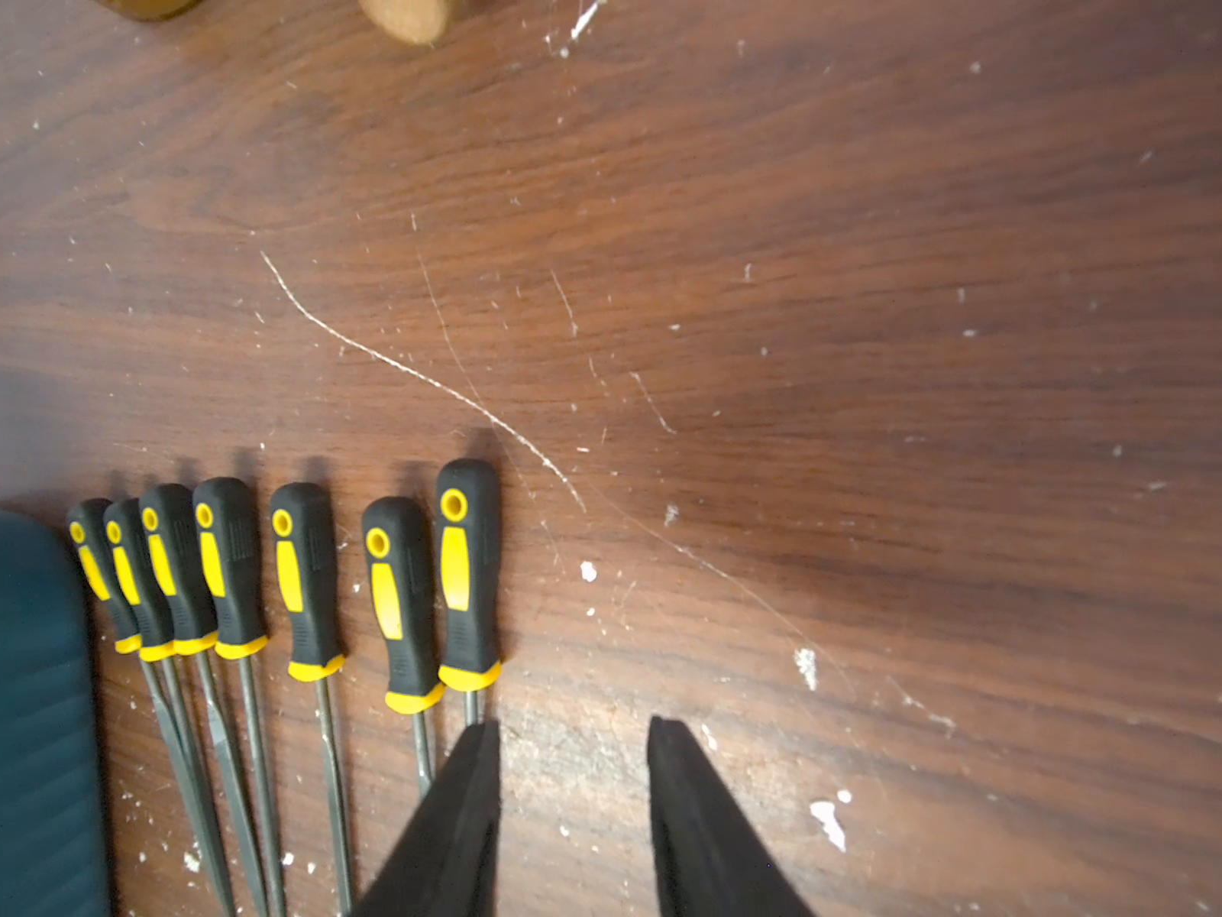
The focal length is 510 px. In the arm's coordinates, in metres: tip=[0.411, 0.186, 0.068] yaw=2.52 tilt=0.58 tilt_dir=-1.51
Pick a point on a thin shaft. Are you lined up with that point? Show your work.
Thin shaft: at (322, 685)
Spot straight below the gripper: (636, 658)
Offset right in the picture ≈ -0.111 m
Offset up in the picture ≈ -0.025 m
Picture right, in the arm's axes = (cos(yaw), sin(yaw)) = (cos(2.52), sin(2.52)) = (-0.813, 0.582)
Picture up, in the arm's axes = (-sin(yaw), cos(yaw)) = (-0.582, -0.813)
Move = offset right × picture right + offset up × picture up = -0.111 × (-0.813, 0.582) + (-0.025) × (-0.582, -0.813) = (0.105, -0.044) m
Target = tip + move = (0.411, 0.186) + (0.105, -0.044) = (0.516, 0.142) m
Length of the move = √(0.105² + (-0.044)²) = 0.114 m
Lined up (within 0.02 m)? 0.114 ≥ 0.02, so no
